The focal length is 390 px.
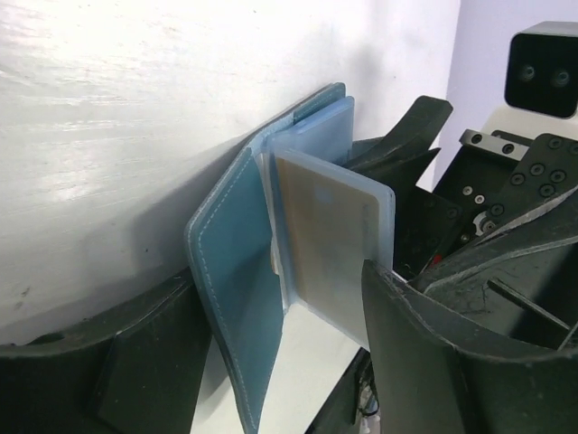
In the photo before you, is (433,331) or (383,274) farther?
(383,274)

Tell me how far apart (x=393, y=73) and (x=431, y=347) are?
0.31 m

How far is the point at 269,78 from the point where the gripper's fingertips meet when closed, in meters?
0.08

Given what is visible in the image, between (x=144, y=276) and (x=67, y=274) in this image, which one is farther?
(x=144, y=276)

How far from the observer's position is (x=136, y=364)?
0.08 metres

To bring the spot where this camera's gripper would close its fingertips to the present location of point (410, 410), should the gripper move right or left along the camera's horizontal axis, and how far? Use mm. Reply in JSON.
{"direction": "right", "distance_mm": 25}

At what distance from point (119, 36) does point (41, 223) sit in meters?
0.05

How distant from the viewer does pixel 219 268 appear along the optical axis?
0.441 feet

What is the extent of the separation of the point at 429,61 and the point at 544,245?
1.259 feet

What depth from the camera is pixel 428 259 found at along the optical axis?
213 millimetres

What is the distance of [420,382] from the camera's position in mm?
75

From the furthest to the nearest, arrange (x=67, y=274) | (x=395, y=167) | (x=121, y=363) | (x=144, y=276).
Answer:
(x=395, y=167), (x=144, y=276), (x=67, y=274), (x=121, y=363)

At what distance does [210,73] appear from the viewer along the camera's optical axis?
0.450 ft

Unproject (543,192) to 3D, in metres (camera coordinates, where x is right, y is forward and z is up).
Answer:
(0.121, 0.182, 0.012)

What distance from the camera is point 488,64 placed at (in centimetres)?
60.7

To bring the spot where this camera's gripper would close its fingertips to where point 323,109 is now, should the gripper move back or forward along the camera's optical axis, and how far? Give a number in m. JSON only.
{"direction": "forward", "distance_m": 0.055}

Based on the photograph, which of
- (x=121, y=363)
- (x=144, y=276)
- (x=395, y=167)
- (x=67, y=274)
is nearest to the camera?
(x=121, y=363)

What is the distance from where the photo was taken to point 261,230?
168 millimetres

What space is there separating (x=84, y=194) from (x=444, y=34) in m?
0.54

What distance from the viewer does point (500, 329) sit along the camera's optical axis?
0.506 ft

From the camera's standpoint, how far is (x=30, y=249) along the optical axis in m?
0.09

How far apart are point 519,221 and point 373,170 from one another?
0.257ft

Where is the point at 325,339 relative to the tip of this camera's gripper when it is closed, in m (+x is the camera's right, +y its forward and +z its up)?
(0.028, 0.152, -0.076)

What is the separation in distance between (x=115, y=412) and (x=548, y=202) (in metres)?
0.16

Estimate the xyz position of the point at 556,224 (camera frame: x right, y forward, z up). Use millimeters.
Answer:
(101, 144, -3)

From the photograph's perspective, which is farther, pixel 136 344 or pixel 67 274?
pixel 67 274

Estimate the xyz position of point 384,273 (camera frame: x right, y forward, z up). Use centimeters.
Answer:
(3.0, 12.3, -1.8)
